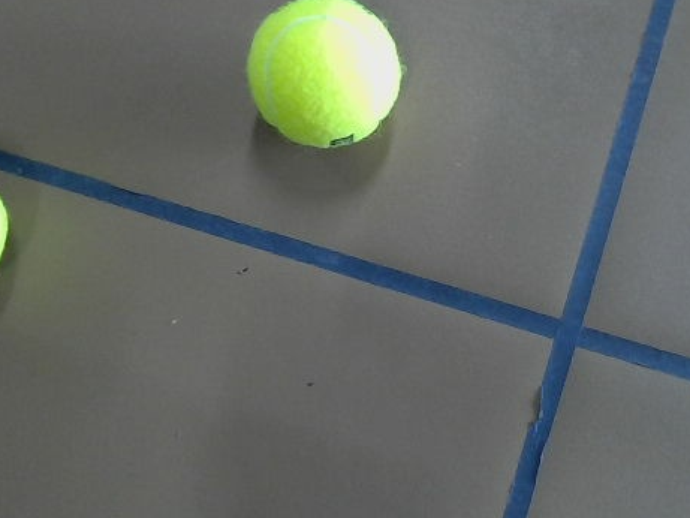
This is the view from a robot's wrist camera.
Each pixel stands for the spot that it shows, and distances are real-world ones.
Measured point to point, pixel <428, 404> and pixel <153, 246> are 0.157 metres apart.
From where the picture was taken, pixel <428, 404> is about 0.322 metres away.
By my estimate, pixel <488, 276> is 0.327 metres from the camera.
The estimated distance from pixel <301, 502> to pixel <488, 276> is 0.138 metres.
The distance from the camera to pixel <615, 138> is 0.328 metres.
